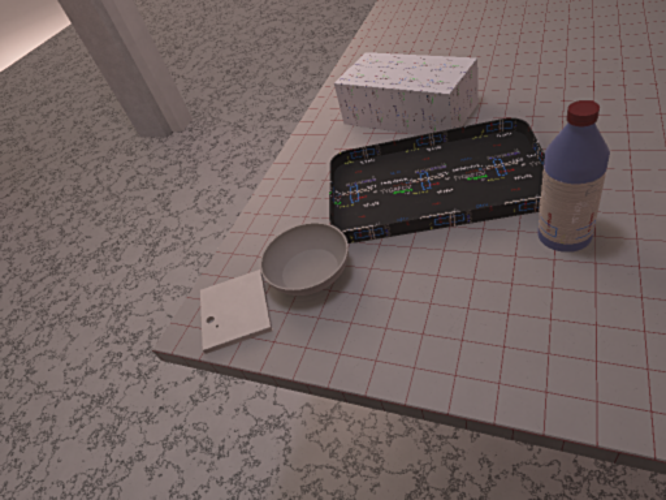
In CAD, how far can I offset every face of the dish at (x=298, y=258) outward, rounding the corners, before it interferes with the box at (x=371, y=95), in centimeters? 28.2
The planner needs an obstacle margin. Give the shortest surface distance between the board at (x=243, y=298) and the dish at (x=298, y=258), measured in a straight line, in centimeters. 1.5
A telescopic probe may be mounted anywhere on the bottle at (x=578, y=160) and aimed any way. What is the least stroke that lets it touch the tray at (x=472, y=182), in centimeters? 1.7
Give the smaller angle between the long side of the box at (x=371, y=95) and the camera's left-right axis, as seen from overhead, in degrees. 33
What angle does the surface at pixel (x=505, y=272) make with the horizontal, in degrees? 0
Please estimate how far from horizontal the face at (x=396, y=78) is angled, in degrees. 0
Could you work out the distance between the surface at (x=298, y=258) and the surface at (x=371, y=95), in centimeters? 34.3
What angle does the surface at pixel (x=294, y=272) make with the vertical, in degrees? 90
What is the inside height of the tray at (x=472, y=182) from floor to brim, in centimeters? 2.4
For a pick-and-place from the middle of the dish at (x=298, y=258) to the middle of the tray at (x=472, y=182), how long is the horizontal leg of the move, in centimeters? 24.5
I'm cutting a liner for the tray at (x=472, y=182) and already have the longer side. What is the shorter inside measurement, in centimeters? 19.9
